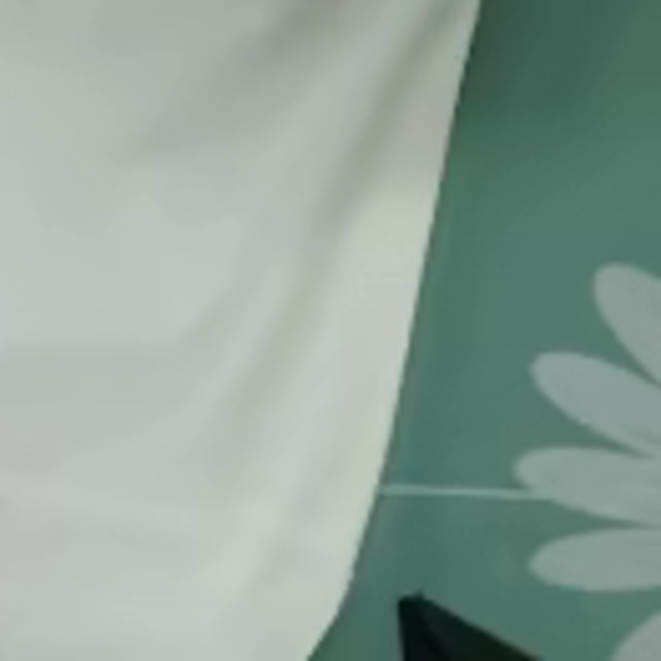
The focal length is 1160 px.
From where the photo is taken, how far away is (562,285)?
0.212 metres

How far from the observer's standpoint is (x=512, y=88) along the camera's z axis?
201 millimetres

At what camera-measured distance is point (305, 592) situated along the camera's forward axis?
0.261 metres

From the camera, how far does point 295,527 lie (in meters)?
0.256

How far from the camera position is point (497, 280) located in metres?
0.216

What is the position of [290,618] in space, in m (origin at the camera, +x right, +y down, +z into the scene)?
(-0.009, 0.067, 0.265)

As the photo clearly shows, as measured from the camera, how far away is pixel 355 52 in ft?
0.686

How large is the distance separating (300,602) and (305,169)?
10.2 cm

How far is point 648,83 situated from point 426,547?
103 millimetres

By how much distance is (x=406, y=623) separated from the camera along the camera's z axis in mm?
193

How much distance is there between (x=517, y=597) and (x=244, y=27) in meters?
0.125

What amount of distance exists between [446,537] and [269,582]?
0.047 m

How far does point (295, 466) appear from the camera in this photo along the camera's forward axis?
9.85 inches

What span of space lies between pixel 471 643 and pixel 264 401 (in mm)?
86

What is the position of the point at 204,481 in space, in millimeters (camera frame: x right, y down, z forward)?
(-29, 35, 261)

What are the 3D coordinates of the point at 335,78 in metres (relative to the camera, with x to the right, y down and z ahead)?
(0.001, -0.045, 0.212)

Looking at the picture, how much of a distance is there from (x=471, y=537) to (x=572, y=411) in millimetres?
37

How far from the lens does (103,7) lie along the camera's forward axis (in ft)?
0.734
